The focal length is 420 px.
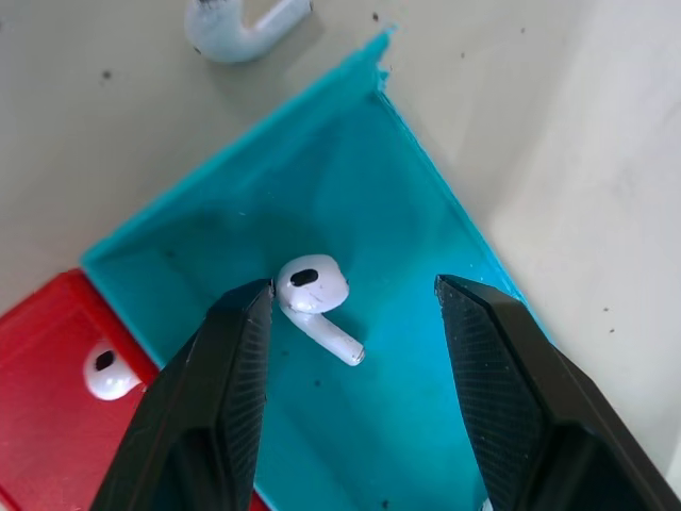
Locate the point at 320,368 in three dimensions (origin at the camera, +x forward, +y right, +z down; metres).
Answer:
(0.127, -0.004, 0.034)

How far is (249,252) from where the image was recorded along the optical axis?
11.9 cm

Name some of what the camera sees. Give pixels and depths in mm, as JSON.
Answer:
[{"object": "blue tray", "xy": [426, 257], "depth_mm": 128}]

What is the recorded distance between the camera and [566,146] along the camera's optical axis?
134mm

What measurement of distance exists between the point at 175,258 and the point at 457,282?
0.071 metres

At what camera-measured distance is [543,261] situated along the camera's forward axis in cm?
13.6

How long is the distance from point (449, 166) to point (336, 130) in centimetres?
3.7

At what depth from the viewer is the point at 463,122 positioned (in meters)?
0.131

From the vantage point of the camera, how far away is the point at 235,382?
6.6 cm

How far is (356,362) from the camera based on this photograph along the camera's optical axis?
0.119 m

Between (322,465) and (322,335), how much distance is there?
0.045 metres

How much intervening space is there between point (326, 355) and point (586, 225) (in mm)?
95

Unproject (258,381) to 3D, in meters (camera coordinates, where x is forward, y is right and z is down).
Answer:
(0.080, -0.014, 0.024)

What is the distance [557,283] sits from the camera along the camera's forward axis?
137mm

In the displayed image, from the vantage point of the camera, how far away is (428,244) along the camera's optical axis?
0.128 meters
